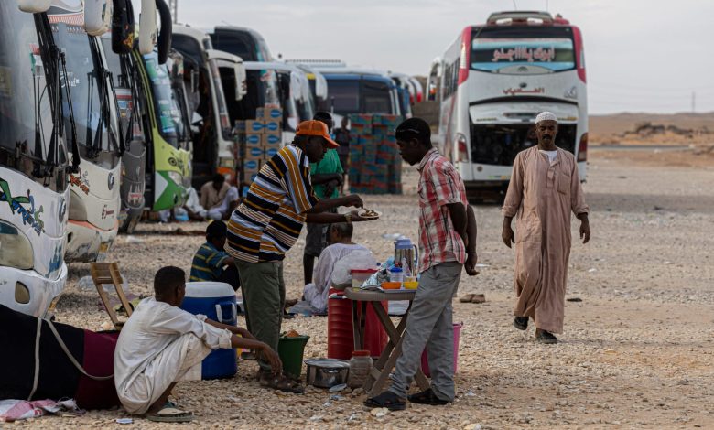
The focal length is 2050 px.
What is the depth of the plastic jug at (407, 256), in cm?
1199.0
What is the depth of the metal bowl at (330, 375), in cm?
1213.0
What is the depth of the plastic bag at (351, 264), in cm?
1519.0
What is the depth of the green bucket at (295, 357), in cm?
1236.7
